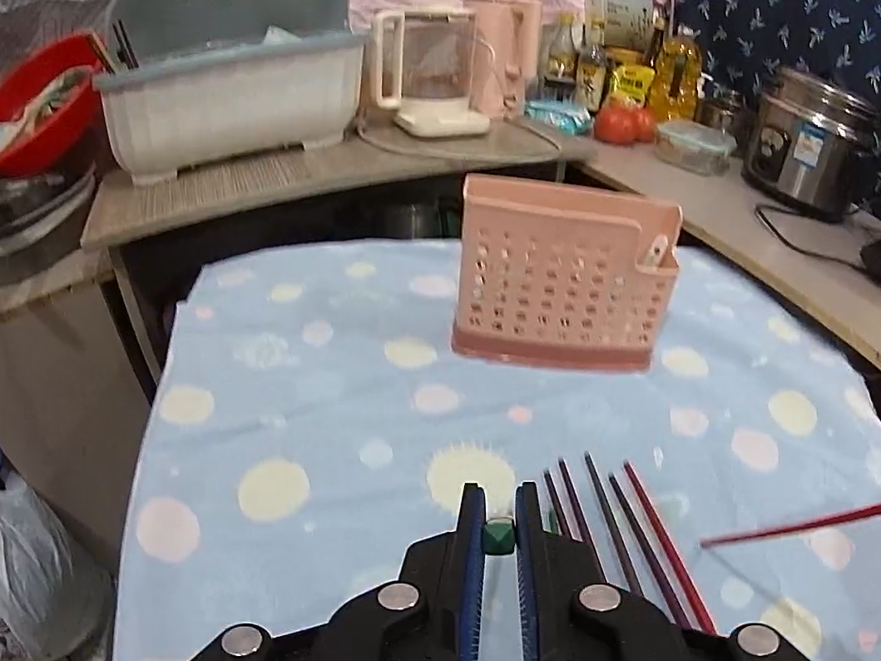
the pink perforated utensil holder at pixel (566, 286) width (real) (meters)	0.183
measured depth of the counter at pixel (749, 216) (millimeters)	766
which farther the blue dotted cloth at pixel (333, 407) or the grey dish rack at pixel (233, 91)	grey dish rack
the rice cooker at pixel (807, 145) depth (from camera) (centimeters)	74.9
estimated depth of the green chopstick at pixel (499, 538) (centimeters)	12.4
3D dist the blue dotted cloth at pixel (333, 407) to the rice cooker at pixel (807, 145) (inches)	35.1
